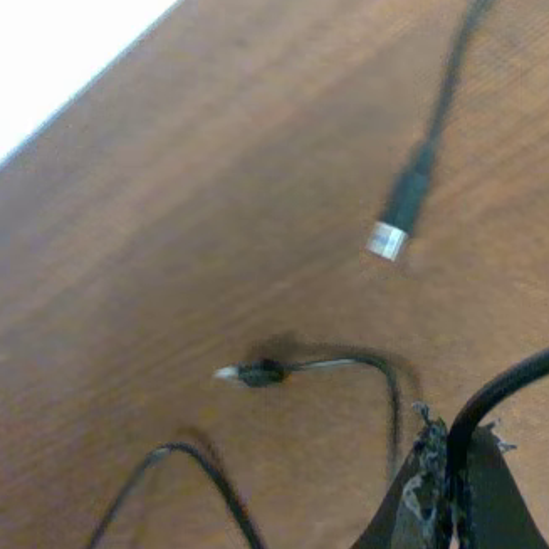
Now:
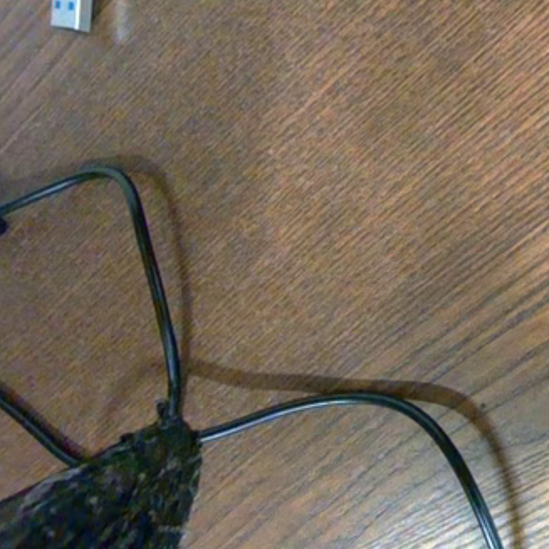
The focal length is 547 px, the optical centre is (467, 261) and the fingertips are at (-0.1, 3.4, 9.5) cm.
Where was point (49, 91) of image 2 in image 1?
[350, 289]
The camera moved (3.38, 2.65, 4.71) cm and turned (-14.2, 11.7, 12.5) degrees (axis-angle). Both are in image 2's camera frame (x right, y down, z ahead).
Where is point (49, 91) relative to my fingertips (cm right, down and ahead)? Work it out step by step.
Same point in image 1: (350, 289)
Lens distortion: small
Corrected for the turn = (350, 289) rotated by (14.2, -11.7, -12.5) degrees = (218, 190)
Disparity in x = 218 − 49 = 169 px
Pixels from centre = 218 − 467 = -249 px
Depth = (focal length × move right − pixels from centre × move ahead) / disparity = (547 × 3.38 − (-249) × 4.71) / 169 = (1848.86 − (-1172.79)) / 169 = 3021.65 / 169 = 17.9 cm
Right of the camera ≈ -13.9 cm
Down from the camera ≈ -5.6 cm
From the fingertips = (right, down, depth) − fingertips = (-13.9, -5.6, 17.9) − (-0.1, 3.4, 9.5) = (-13.8, -9.0, 8.4) cm
Is that point where the fingertips would close? no
